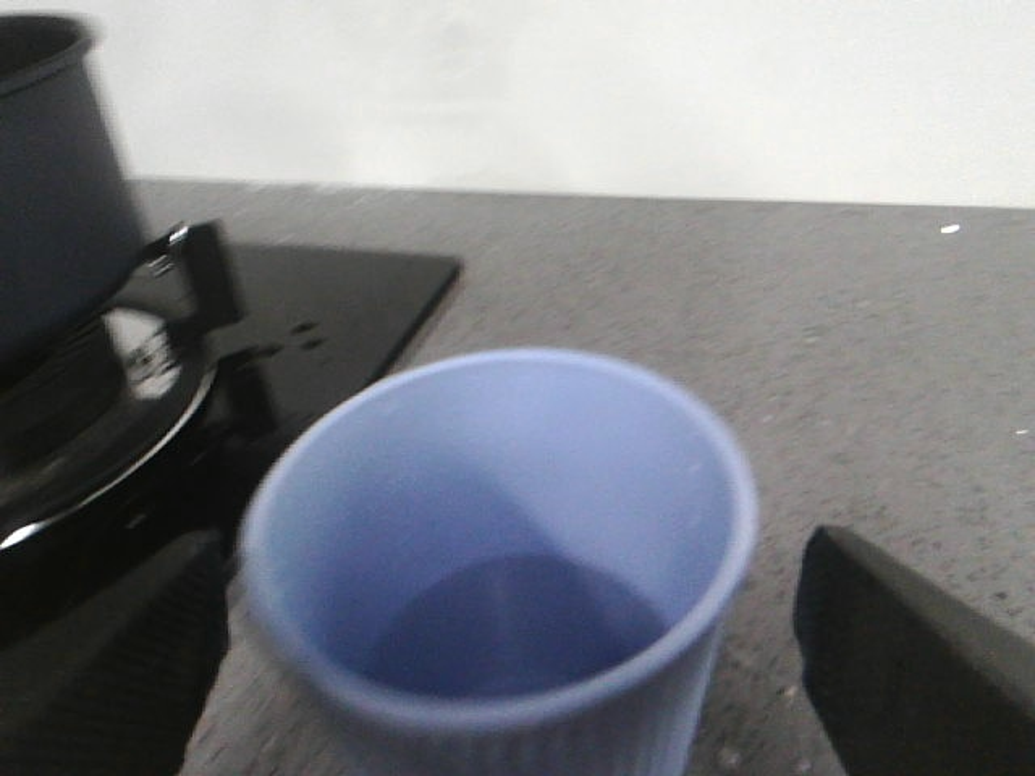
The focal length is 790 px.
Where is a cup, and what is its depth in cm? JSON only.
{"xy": [497, 550], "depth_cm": 18.4}
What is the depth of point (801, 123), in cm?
43.8
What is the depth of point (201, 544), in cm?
9.6
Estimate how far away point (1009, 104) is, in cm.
40.4
